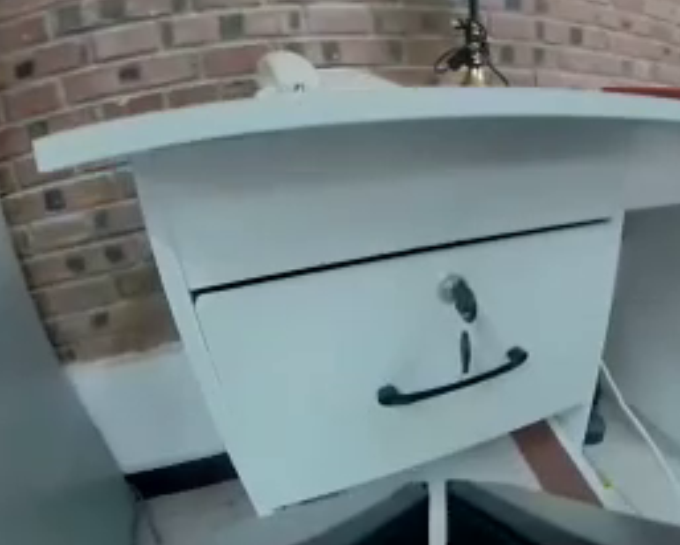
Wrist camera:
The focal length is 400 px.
The surface at (x=517, y=30) is how far from the black handle at (x=437, y=392)? Measure in centimeters.
82.4
